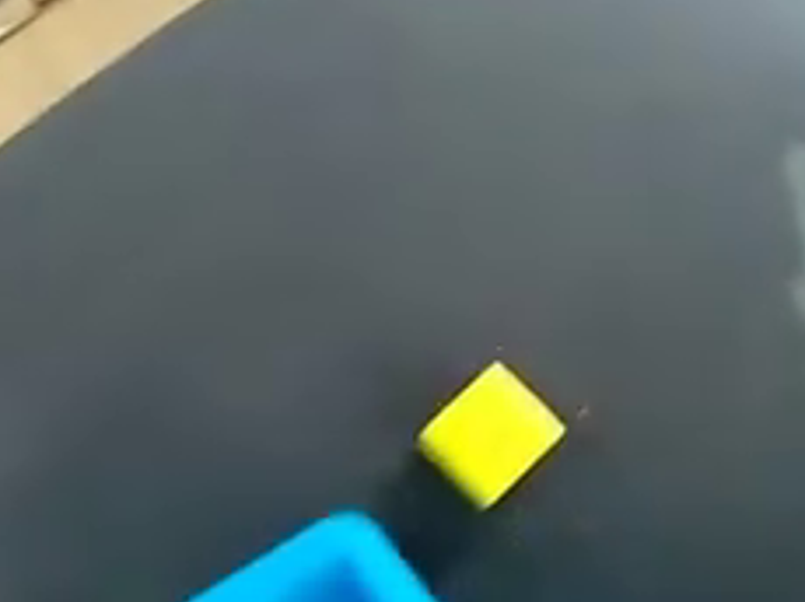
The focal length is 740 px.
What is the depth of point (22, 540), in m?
0.254
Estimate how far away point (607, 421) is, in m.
0.232
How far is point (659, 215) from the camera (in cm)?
24.7
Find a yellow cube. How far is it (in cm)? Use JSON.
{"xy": [495, 428], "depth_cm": 21.1}
